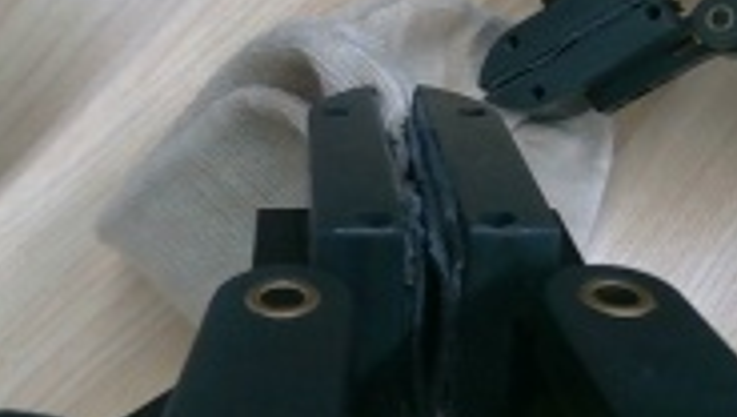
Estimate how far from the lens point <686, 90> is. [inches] 8.5 in
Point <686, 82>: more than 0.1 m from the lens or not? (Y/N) Y
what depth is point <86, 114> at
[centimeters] 18.5 cm
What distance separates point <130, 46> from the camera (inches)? 7.5 in
